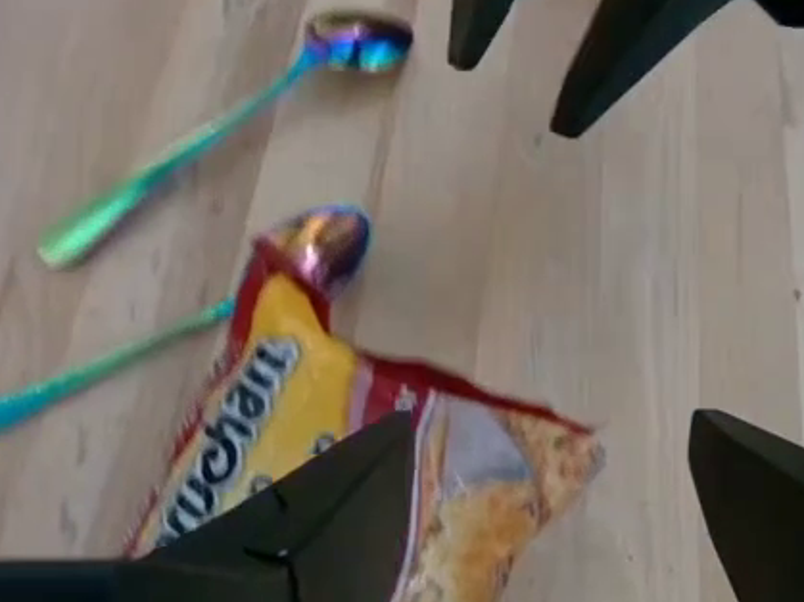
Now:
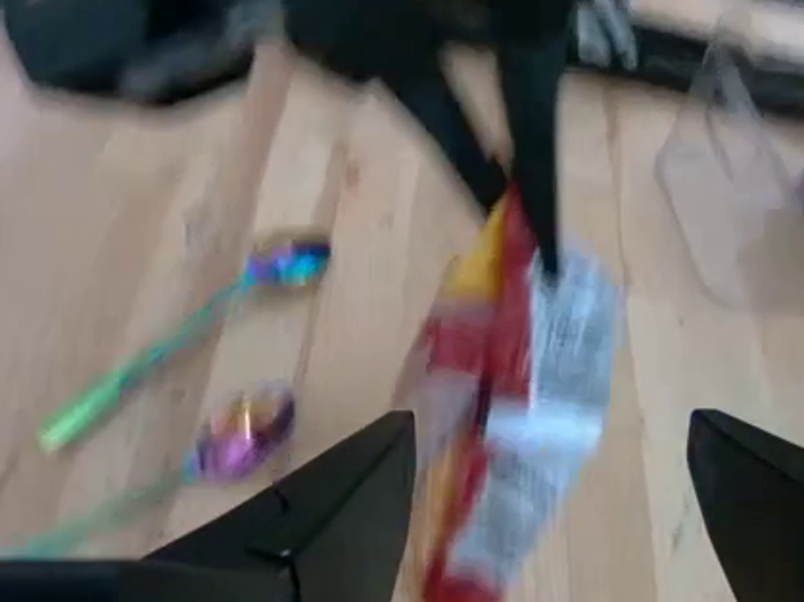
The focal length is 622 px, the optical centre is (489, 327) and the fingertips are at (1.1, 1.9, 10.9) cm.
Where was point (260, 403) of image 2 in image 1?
[328, 227]
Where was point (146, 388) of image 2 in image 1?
[175, 197]
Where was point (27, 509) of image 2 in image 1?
[30, 339]
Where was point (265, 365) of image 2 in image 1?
[327, 182]
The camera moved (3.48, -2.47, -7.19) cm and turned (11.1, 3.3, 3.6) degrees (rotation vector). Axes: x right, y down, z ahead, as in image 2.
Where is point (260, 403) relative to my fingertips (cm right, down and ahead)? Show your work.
In image 1: (328, 227)
Lens distortion: small
With the camera's turn undone = (328, 227) rotated by (-11.1, -3.3, -3.6) degrees = (289, 359)
Shift in y = 359 − 403 = -44 px
Pixels from centre = 359 − 327 = 32 px
Depth = (focal length × move down − pixels from centre × move ahead) ÷ shift = (622 × (-2.47) − 32 × (-7.19)) ÷ (-44) = (-1536.34 − (-230.08)) ÷ (-44) = -1306.26 ÷ (-44) = 29.7 cm
Right of the camera = (x − centre x) × depth ÷ focal length = (260 − 489) × 29.7 ÷ 622 = -10.9 cm
Down from the camera = (y − centre y) × depth ÷ focal length = (403 − 327) × 29.7 ÷ 622 = 3.6 cm
From the fingertips = (right, down, depth) − fingertips = (-10.9, 3.6, 29.7) − (1.1, 1.9, 10.9) = (-12.0, 1.7, 18.8) cm
Is that point where the fingertips would close? no
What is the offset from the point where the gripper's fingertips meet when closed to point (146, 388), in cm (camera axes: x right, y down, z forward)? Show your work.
In image 1: (175, 197)
Lens distortion: small
With the camera's turn undone = (175, 197) rotated by (-11.1, -3.3, -3.6) degrees = (131, 338)
Shift in y = 338 − 388 = -50 px
Pixels from centre = 338 − 327 = 11 px
Depth = (focal length × move down − pixels from centre × move ahead) ÷ shift = (622 × (-2.47) − 11 × (-7.19)) ÷ (-50) = (-1536.34 − (-79.09)) ÷ (-50) = -1457.25 ÷ (-50) = 29.1 cm
Right of the camera ≈ -16.2 cm
Down from the camera ≈ 2.9 cm
From the fingertips = (right, down, depth) − fingertips = (-16.2, 2.9, 29.1) − (1.1, 1.9, 10.9) = (-17.3, 1.0, 18.2) cm
Is that point where the fingertips would close? no
